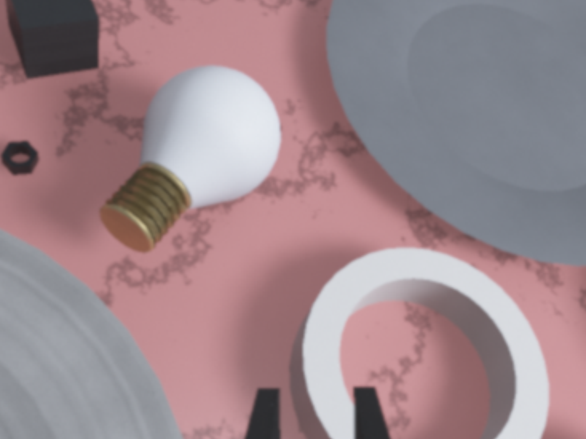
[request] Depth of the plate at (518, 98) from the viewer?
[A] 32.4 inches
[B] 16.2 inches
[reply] B
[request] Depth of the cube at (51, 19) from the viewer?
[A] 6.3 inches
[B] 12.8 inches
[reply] B
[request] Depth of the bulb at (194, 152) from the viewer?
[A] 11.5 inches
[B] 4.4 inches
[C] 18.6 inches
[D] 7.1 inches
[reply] A
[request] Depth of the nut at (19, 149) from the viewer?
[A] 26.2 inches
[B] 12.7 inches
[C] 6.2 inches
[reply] B
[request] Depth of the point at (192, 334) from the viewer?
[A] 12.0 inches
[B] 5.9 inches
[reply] A
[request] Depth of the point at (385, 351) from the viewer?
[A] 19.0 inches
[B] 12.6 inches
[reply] B
